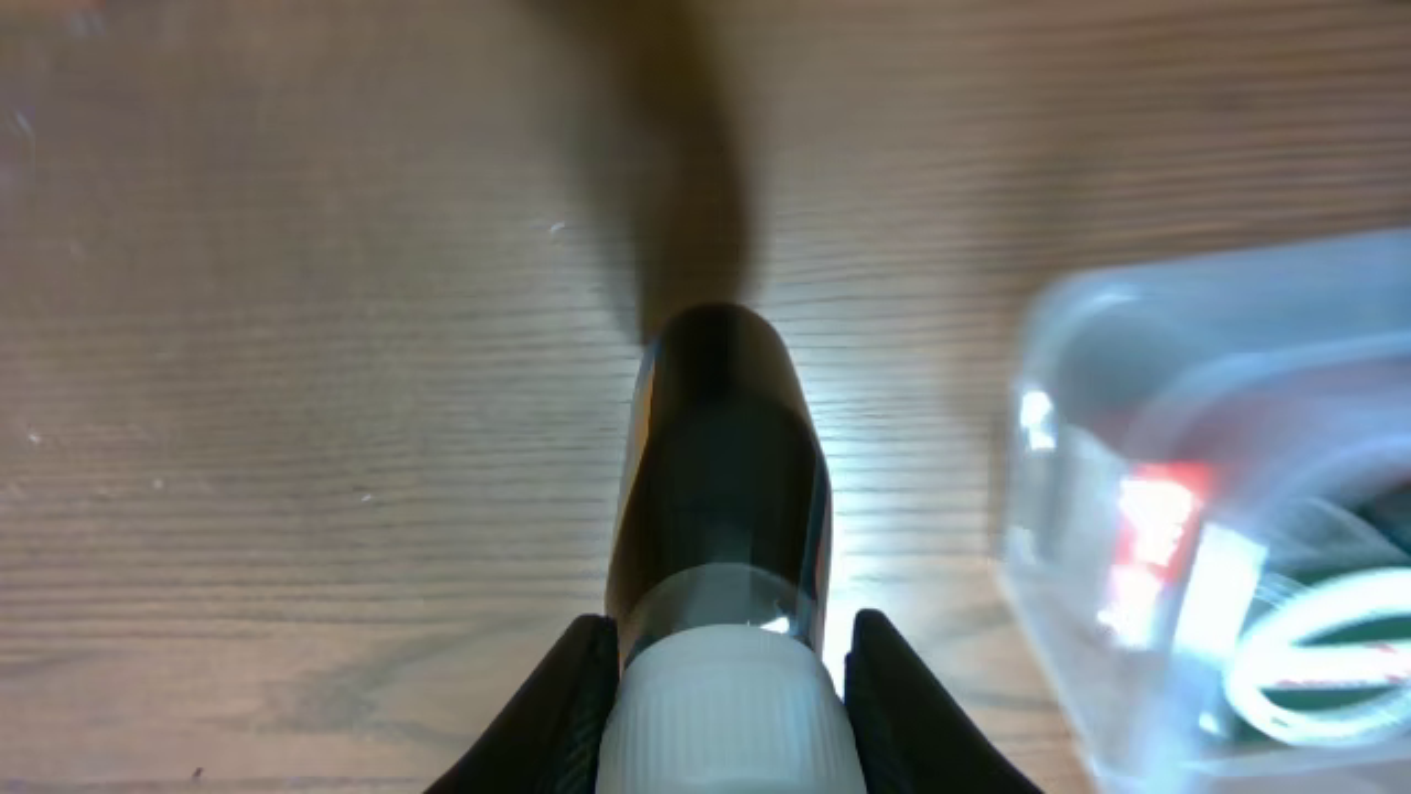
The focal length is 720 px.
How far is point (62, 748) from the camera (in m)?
0.249
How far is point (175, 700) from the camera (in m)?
0.241
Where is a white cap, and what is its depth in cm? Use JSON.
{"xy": [728, 724], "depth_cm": 7.1}
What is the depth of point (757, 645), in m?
0.080
